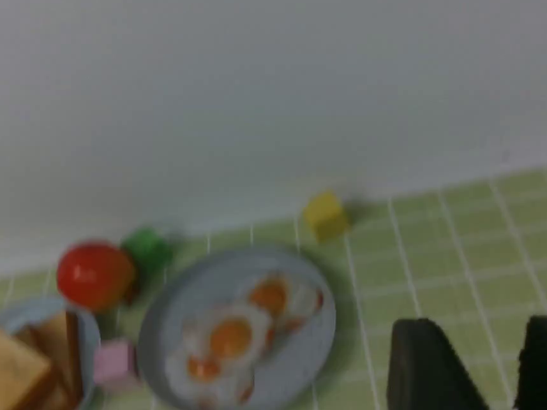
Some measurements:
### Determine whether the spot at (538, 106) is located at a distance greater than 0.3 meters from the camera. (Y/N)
Y

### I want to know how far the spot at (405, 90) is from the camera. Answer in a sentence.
The depth is 0.511 meters.

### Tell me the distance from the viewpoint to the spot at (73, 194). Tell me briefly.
0.605 meters, roughly.

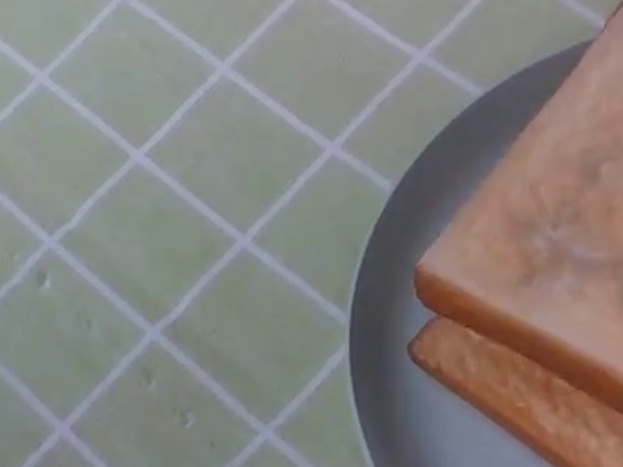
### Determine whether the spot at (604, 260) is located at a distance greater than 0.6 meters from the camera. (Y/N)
N

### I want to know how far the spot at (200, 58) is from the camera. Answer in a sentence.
The depth is 0.472 meters.

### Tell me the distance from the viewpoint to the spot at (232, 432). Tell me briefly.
0.415 meters, roughly.

